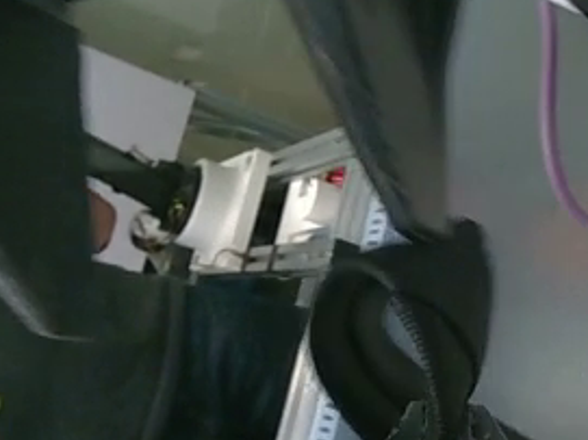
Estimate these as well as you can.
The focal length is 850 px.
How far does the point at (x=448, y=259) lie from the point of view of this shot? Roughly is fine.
15 centimetres
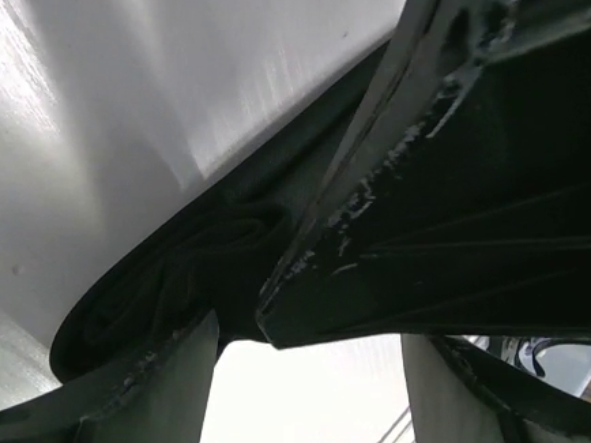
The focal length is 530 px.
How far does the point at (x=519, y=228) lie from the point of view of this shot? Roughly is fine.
10 centimetres
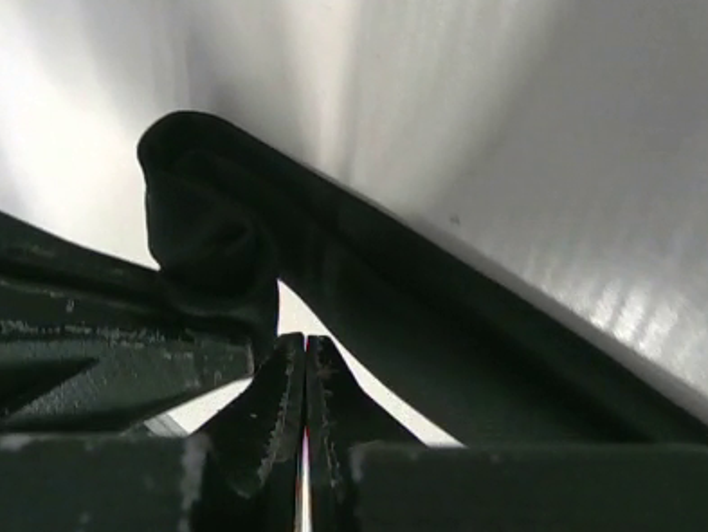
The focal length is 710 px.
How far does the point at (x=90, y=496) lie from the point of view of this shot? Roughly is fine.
3 centimetres
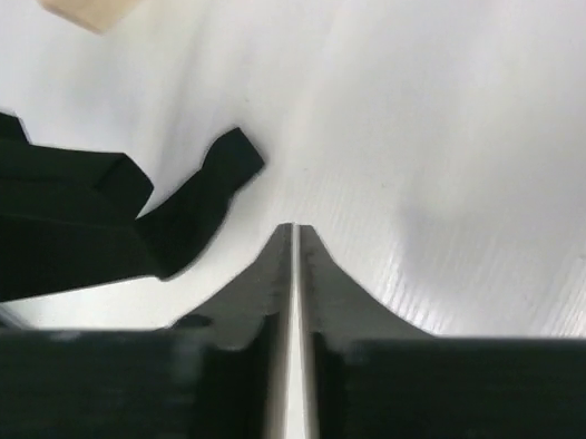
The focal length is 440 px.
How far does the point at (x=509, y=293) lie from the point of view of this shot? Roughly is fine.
24 centimetres
